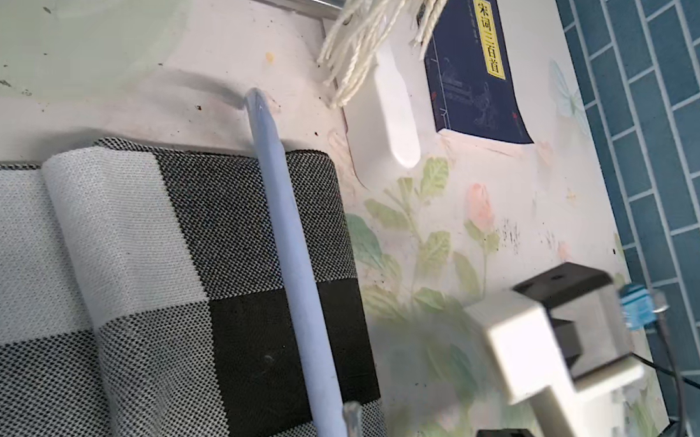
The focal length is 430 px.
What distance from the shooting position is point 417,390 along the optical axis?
0.310 m

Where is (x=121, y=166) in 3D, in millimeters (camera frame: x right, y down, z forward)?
(-114, -22, 228)

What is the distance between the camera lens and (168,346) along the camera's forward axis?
0.679ft

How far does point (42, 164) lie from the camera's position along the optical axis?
222mm

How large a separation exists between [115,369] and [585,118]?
67.7cm

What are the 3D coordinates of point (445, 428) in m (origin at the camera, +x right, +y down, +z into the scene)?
(0.076, 0.156, 0.316)

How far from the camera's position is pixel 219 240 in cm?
24.6

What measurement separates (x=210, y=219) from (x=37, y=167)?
8.0 cm

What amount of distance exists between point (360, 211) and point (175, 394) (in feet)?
0.589

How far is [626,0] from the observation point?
2.174ft

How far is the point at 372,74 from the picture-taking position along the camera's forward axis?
0.326 metres

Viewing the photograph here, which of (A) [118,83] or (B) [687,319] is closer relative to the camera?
(A) [118,83]

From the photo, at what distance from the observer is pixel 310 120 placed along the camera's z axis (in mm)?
331

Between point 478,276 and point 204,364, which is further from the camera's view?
point 478,276

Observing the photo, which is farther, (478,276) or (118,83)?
(478,276)

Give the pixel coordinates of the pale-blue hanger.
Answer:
(302, 287)

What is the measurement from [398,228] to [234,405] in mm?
185

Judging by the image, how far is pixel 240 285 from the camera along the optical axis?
0.243 metres
